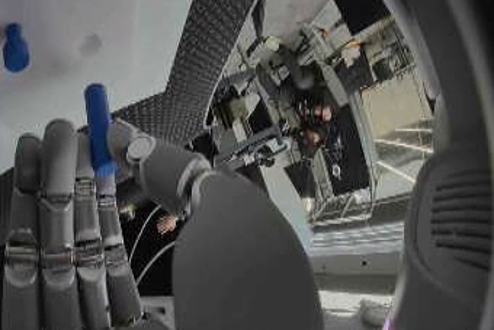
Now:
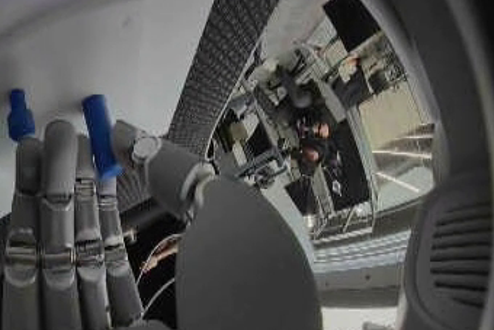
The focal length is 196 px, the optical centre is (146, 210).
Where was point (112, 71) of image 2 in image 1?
[108, 13]
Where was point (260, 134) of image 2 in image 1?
[261, 112]
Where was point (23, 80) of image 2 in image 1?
[21, 15]
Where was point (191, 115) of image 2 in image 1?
[189, 74]
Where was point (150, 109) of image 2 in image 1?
[147, 60]
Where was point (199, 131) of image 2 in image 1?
[198, 94]
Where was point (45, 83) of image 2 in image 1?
[42, 20]
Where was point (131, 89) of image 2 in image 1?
[128, 35]
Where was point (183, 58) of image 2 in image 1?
[180, 7]
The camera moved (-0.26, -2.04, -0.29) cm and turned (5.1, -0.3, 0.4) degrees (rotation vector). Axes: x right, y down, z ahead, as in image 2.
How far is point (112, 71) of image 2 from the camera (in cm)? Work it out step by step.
Same point in image 1: (108, 13)
Lens distortion: too large to triangulate
Depth by eye ≈ 10.9 cm
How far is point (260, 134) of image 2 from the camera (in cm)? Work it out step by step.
Same point in image 1: (261, 112)
Lens distortion: too large to triangulate
Depth by eye ≈ 125.0 cm
